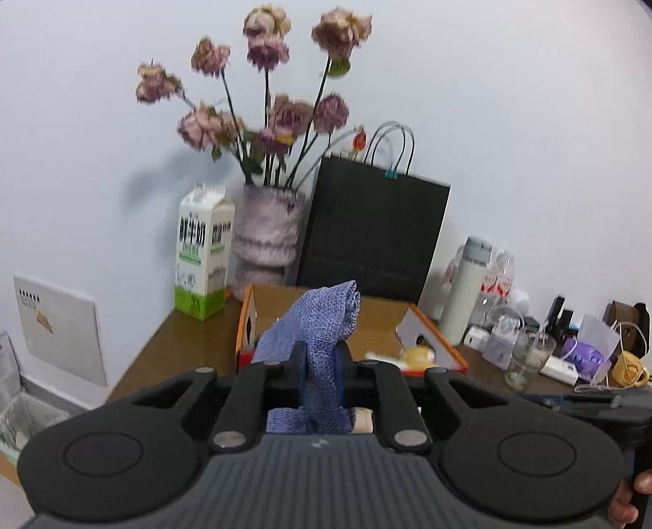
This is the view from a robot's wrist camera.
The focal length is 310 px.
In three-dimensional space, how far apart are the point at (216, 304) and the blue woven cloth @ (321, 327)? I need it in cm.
44.9

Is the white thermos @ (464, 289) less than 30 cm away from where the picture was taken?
No

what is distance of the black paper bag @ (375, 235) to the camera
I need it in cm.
58.4

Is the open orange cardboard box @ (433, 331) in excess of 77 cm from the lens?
No

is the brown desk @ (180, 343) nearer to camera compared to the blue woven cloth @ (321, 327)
No

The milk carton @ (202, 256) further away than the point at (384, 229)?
No

